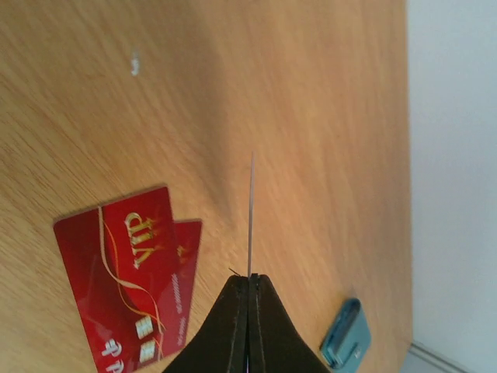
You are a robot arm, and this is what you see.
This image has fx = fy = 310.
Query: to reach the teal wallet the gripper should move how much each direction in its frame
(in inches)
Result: right 4.5, down 9.7 and forward 6.6
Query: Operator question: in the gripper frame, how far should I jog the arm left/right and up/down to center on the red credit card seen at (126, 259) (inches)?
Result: left 2.3 and down 1.0
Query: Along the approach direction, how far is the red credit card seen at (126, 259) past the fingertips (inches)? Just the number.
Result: 1.8
